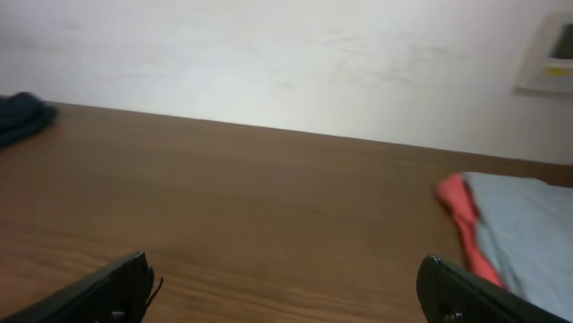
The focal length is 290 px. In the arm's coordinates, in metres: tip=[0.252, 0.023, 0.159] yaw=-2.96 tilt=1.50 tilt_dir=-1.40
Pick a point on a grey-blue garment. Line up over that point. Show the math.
Grey-blue garment: pixel (537, 238)
Spot straight below the gripper: below the picture
Offset right in the picture ≈ 0.308 m
Offset up in the picture ≈ 0.188 m
Picture right, in the arm's axes = (cos(yaw), sin(yaw)) = (cos(-2.96), sin(-2.96)) = (-0.984, -0.181)
Picture up, in the arm's axes = (-sin(yaw), cos(yaw)) = (0.181, -0.984)
Move = offset right · picture right + offset up · picture up = 0.308 · (-0.984, -0.181) + 0.188 · (0.181, -0.984) = (-0.269, -0.241) m
Target = tip + move = (0.252, 0.023) + (-0.269, -0.241) = (-0.017, -0.218) m
Distance to move = √((-0.269)² + (-0.241)²) = 0.361 m
Lined up to begin with (within 0.02 m)? 0.361 ≥ 0.02, so no
